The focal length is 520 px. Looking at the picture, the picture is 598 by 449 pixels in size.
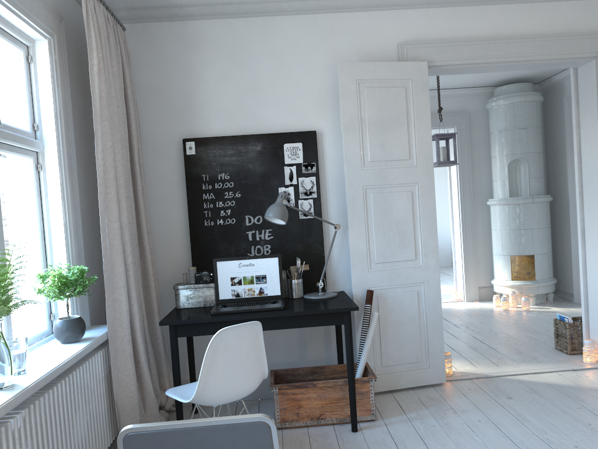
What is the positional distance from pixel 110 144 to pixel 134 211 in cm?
54

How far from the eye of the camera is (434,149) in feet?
17.2

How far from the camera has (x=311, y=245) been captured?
3.72 m

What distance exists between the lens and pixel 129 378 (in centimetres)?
297

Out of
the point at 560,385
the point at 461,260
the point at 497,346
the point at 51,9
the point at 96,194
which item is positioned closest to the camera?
the point at 51,9

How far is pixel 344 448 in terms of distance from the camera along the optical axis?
289 cm

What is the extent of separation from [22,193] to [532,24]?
3.59 meters

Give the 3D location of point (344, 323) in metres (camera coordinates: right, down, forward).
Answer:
(0.27, 0.53, 3.08)

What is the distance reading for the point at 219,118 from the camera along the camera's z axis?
12.2 ft

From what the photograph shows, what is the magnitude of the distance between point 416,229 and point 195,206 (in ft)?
5.21

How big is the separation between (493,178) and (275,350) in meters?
4.23

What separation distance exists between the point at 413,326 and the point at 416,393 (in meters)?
0.47

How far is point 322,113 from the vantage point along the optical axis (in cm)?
375

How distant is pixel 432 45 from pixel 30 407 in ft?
10.9

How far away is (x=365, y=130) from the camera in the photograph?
3628mm

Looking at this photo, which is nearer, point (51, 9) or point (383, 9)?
point (51, 9)

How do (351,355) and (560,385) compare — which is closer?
(351,355)

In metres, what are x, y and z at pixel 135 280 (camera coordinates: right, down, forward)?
(-1.00, 0.29, 3.17)

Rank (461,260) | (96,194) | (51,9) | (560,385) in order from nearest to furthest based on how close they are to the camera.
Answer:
(51,9) → (96,194) → (560,385) → (461,260)

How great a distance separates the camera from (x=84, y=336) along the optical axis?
2761 millimetres

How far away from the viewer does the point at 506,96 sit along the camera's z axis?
636 centimetres

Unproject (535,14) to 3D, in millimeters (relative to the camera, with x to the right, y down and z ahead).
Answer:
(1738, -1606, 3800)

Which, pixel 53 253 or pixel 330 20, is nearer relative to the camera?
pixel 53 253
